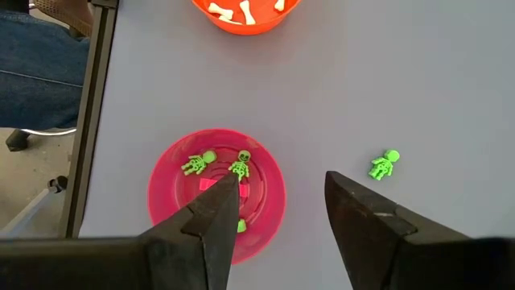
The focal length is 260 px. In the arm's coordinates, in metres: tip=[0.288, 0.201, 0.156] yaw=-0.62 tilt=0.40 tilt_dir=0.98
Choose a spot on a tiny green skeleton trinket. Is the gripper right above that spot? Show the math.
Tiny green skeleton trinket: at (242, 166)
Where the gripper would land: (269, 169)
Gap right in the image ≈ -0.025 m
Gap up in the image ≈ 0.003 m
Image right, in the arm's axes = (cos(yaw), sin(yaw)) = (cos(-0.62), sin(-0.62)) = (0.814, -0.581)
Image up, in the arm's axes = (-sin(yaw), cos(yaw)) = (0.581, 0.814)
Move = gap right × image right + gap up × image up = -0.025 × (0.814, -0.581) + 0.003 × (0.581, 0.814) = (-0.019, 0.017) m
Target = tip + move = (0.288, 0.201) + (-0.019, 0.017) = (0.269, 0.218) m
Length of the move = √((-0.019)² + 0.017²) = 0.025 m
Lined up (within 0.02 m)? 0.025 ≥ 0.02, so no
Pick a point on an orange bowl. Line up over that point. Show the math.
Orange bowl: at (263, 11)
Where the gripper would land: (269, 169)
Gap right in the image ≈ -0.004 m
Gap up in the image ≈ 0.158 m
Image right, in the arm's axes = (cos(yaw), sin(yaw)) = (cos(-0.62), sin(-0.62)) = (0.814, -0.581)
Image up, in the arm's axes = (-sin(yaw), cos(yaw)) = (0.581, 0.814)
Move = gap right × image right + gap up × image up = -0.004 × (0.814, -0.581) + 0.158 × (0.581, 0.814) = (0.089, 0.131) m
Target = tip + move = (0.288, 0.201) + (0.089, 0.131) = (0.377, 0.332) m
Length of the move = √(0.089² + 0.131²) = 0.158 m
Lined up to begin with (within 0.02 m)? 0.158 ≥ 0.02, so no
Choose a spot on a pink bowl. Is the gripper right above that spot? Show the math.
Pink bowl: at (174, 188)
Where the gripper would land: (269, 169)
Gap right in the image ≈ -0.093 m
Gap up in the image ≈ -0.020 m
Image right, in the arm's axes = (cos(yaw), sin(yaw)) = (cos(-0.62), sin(-0.62)) = (0.814, -0.581)
Image up, in the arm's axes = (-sin(yaw), cos(yaw)) = (0.581, 0.814)
Move = gap right × image right + gap up × image up = -0.093 × (0.814, -0.581) + (-0.020) × (0.581, 0.814) = (-0.087, 0.038) m
Target = tip + move = (0.288, 0.201) + (-0.087, 0.038) = (0.201, 0.239) m
Length of the move = √((-0.087)² + 0.038²) = 0.095 m
Lined up (within 0.02 m)? 0.095 ≥ 0.02, so no
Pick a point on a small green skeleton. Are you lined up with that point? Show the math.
Small green skeleton: at (383, 163)
Where the gripper would land: (269, 169)
Gap right in the image ≈ 0.116 m
Gap up in the image ≈ 0.004 m
Image right, in the arm's axes = (cos(yaw), sin(yaw)) = (cos(-0.62), sin(-0.62)) = (0.814, -0.581)
Image up, in the arm's axes = (-sin(yaw), cos(yaw)) = (0.581, 0.814)
Move = gap right × image right + gap up × image up = 0.116 × (0.814, -0.581) + 0.004 × (0.581, 0.814) = (0.097, -0.064) m
Target = tip + move = (0.288, 0.201) + (0.097, -0.064) = (0.385, 0.137) m
Length of the move = √(0.097² + (-0.064)²) = 0.116 m
Lined up (within 0.02 m)? 0.116 ≥ 0.02, so no
